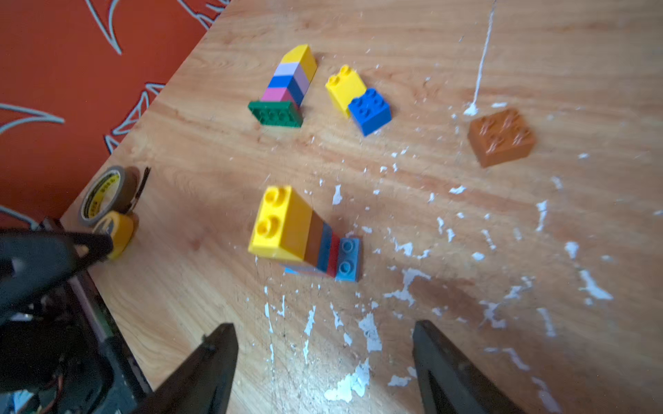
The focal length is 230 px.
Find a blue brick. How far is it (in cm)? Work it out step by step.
Pixel: (369, 108)
Endpoints: (361, 96), (381, 127)
Size in the image = sqrt((381 - 361)**2 + (127 - 96)**2) = 37 px
Actual size ~ 3.5 cm
Distance = focal length * actual size / size in the image = 230 * 3.5 / 37 = 21.8 cm
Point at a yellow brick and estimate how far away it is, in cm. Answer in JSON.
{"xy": [279, 236], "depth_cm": 11.5}
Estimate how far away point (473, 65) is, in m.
0.229
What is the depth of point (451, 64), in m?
0.239
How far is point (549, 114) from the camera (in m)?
0.185
